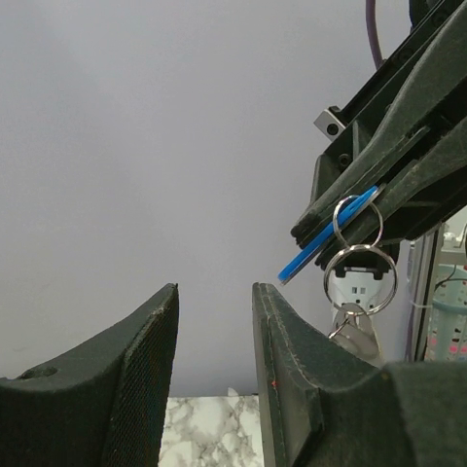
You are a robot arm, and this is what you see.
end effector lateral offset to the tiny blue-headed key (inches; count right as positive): 1.8
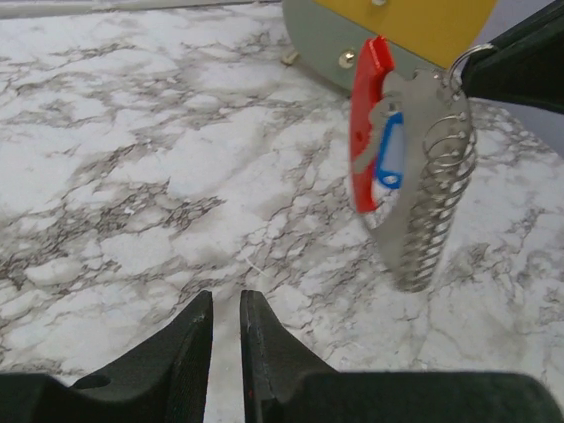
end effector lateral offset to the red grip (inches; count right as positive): 2.9
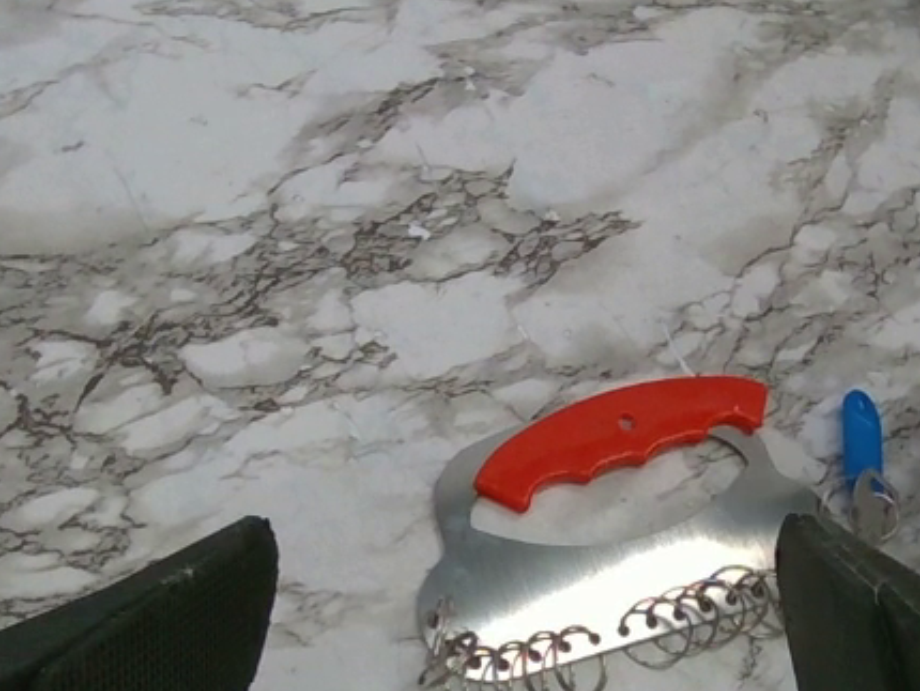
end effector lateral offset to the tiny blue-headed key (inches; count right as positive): 4.6
